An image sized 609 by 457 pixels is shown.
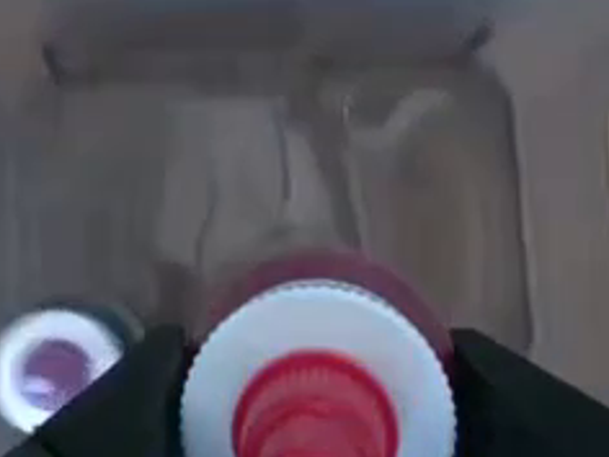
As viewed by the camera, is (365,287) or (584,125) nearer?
(365,287)

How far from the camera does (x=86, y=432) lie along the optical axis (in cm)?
7.5

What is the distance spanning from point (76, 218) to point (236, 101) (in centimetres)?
6.8

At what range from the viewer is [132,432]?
7.5cm

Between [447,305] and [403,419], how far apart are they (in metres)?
0.218

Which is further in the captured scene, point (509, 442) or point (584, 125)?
point (584, 125)

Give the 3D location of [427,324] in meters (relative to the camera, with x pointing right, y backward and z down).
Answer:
(0.014, -0.097, 0.011)

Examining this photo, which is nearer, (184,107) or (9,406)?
(9,406)

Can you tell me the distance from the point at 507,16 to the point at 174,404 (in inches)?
9.68

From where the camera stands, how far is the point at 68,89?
0.927ft

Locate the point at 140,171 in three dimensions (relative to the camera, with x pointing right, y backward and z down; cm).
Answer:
(-5.6, -28.4, -1.9)

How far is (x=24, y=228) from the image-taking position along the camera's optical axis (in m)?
0.276

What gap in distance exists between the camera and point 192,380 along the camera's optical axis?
0.269ft

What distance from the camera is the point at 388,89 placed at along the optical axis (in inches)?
11.80

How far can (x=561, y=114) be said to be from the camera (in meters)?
0.302

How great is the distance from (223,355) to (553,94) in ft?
0.815

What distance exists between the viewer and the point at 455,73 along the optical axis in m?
0.304

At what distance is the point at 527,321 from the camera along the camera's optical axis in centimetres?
29.9

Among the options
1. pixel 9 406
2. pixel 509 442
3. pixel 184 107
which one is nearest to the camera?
pixel 509 442

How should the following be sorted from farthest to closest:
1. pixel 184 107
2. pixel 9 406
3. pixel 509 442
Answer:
pixel 184 107 > pixel 9 406 > pixel 509 442

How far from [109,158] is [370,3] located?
10.4 centimetres

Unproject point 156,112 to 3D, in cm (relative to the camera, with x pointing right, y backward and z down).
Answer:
(-5.1, -28.6, -4.0)

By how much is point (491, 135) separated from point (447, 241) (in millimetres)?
41
